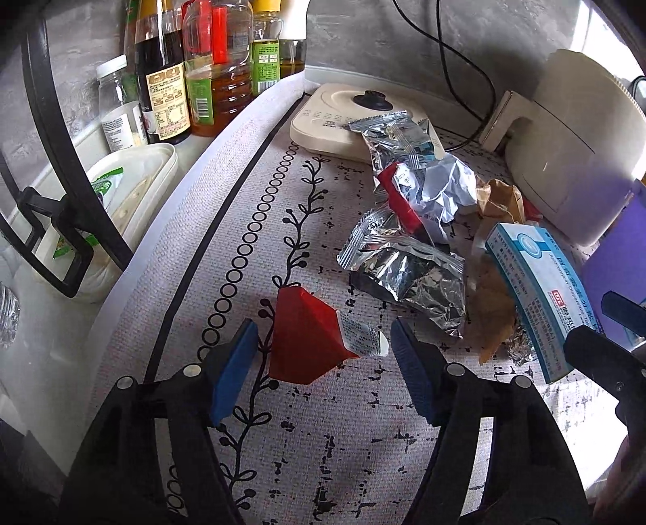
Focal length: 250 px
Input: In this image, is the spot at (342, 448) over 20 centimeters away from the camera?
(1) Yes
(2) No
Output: (2) No
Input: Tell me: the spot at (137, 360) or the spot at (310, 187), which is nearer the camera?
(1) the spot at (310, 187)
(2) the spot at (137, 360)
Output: (2) the spot at (137, 360)
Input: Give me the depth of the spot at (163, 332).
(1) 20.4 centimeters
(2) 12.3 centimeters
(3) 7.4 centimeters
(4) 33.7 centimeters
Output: (2) 12.3 centimeters
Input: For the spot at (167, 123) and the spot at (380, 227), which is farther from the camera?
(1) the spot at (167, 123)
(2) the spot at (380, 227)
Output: (1) the spot at (167, 123)
